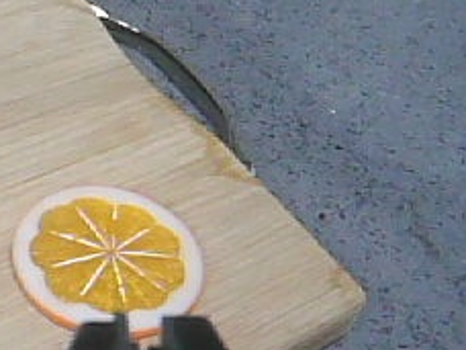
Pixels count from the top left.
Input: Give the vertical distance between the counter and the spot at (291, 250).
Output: 1.5 cm.
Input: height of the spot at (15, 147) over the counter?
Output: 1.5 cm.
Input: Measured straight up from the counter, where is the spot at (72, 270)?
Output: 1.7 cm.
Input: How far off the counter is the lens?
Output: 25.2 cm.
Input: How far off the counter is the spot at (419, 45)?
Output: 0.0 cm.
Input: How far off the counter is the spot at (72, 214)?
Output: 1.8 cm.
